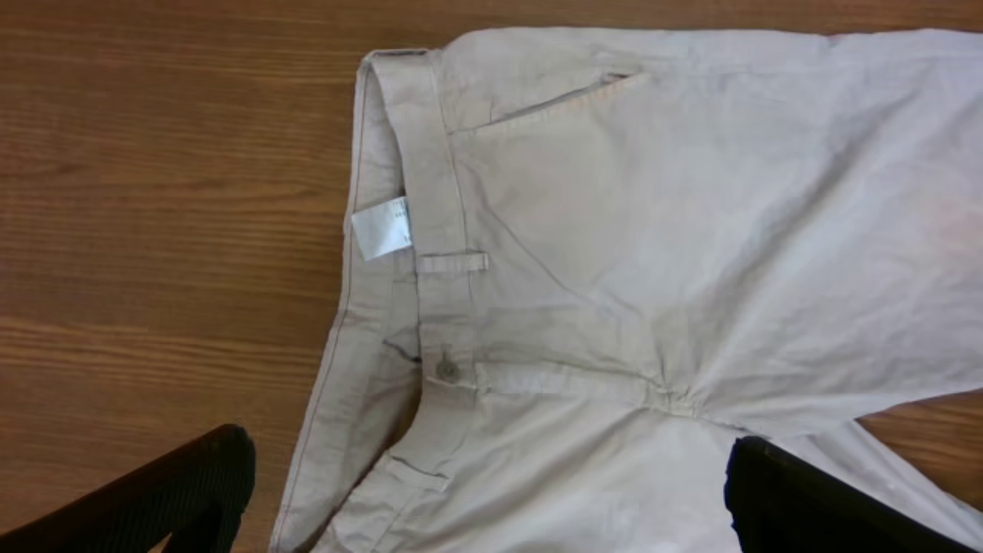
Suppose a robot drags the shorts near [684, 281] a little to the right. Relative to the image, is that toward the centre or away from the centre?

Away from the centre

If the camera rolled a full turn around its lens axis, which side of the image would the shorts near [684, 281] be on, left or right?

Right

